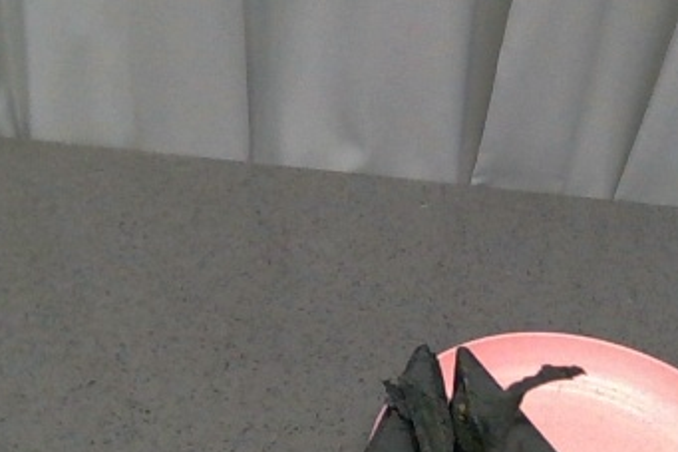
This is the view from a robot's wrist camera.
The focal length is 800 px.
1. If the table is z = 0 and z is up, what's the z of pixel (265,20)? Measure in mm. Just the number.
135
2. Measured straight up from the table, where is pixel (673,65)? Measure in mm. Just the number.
138
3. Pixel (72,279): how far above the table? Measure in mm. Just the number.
0
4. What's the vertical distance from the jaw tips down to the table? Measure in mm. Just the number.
286
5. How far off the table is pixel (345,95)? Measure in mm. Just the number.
78
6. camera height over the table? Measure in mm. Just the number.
357
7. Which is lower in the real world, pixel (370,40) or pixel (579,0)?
pixel (370,40)
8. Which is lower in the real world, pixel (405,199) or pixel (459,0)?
pixel (405,199)
